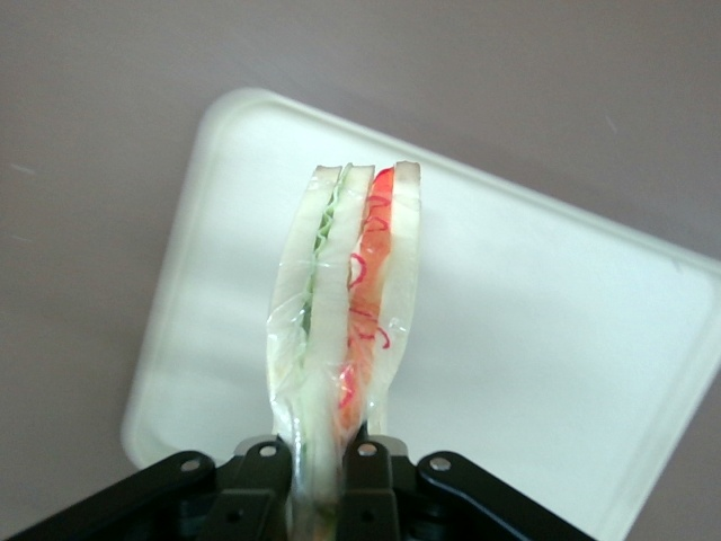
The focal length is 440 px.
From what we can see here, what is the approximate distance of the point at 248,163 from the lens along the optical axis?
0.268 m

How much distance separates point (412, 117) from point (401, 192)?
14.5cm

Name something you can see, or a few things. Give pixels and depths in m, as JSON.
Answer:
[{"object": "tray", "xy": [542, 338], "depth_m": 0.306}, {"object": "sandwich", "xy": [347, 304], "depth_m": 0.130}]

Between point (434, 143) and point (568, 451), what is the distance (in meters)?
0.248

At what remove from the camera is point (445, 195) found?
0.280 m

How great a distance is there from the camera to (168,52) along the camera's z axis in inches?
10.00

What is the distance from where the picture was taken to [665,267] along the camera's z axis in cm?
30.2

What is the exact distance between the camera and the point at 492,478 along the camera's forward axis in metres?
0.104

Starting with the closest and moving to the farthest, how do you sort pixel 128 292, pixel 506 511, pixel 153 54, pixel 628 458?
pixel 506 511 → pixel 153 54 → pixel 128 292 → pixel 628 458

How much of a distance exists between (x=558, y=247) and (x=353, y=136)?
6.08 inches

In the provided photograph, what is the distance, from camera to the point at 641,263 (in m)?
0.300

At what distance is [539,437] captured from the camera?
324 mm

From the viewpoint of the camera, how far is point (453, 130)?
0.274 m

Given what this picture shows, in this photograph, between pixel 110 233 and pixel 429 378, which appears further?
pixel 429 378

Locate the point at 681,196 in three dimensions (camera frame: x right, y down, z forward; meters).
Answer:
(0.214, -0.054, 0.292)

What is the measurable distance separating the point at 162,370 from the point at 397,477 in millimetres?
230

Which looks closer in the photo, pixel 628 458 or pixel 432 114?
pixel 432 114

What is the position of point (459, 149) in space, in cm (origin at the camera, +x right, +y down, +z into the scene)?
(6.1, -8.1, 27.7)
